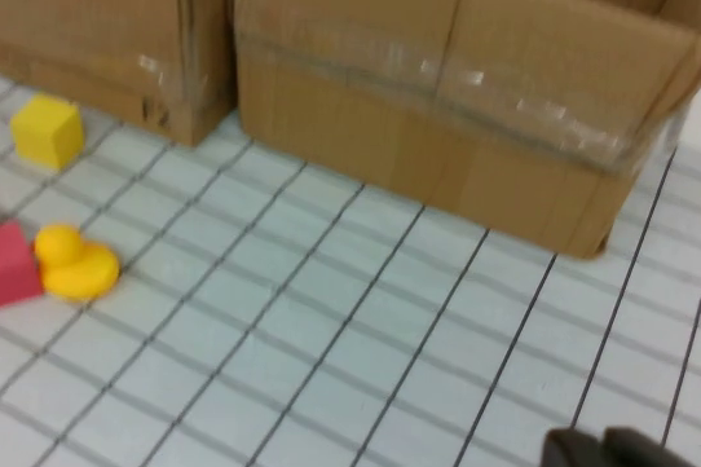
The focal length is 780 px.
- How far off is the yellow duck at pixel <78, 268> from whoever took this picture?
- 47 cm or so.
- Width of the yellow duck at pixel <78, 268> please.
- Looks like 5 cm.
